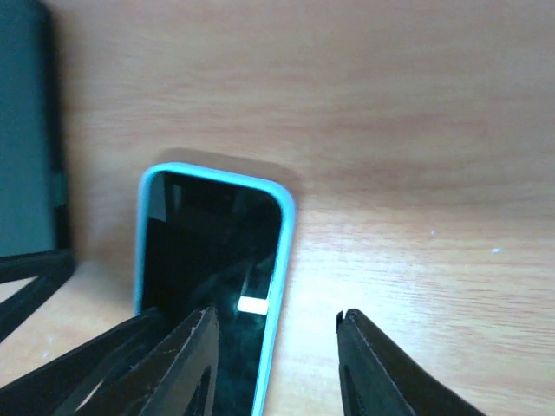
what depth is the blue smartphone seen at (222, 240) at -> roughly 15.9 centimeters
